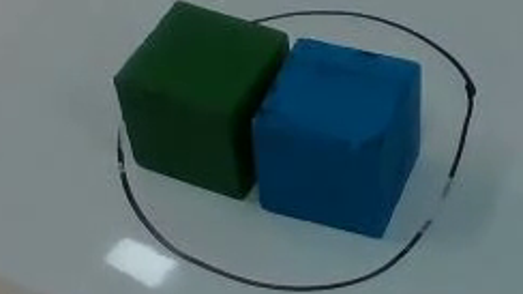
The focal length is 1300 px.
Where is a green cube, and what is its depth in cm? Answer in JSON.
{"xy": [191, 86], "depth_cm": 48.6}
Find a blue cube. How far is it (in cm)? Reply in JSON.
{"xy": [339, 119], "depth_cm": 46.6}
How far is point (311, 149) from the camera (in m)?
0.47
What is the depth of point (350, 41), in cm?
57.1
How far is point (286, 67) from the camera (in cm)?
48.7
